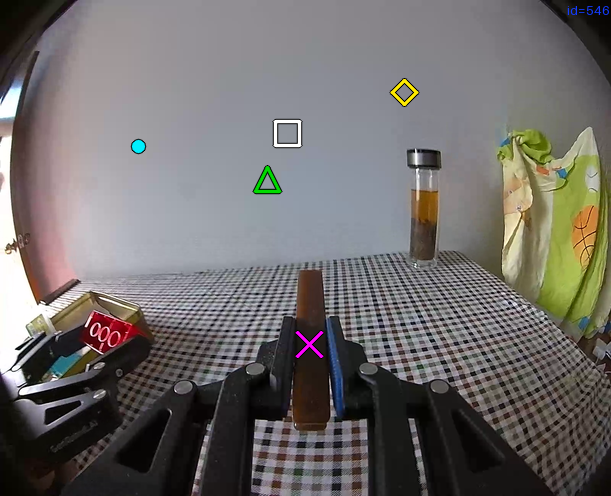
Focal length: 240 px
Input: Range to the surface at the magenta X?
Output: About 0.107 m.
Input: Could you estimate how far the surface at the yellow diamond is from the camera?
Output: About 0.344 m.
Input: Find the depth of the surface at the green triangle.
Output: About 0.416 m.
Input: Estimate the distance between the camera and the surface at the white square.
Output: About 0.384 m.
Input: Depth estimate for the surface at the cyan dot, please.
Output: About 0.380 m.
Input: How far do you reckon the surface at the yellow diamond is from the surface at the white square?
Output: About 0.251 m.
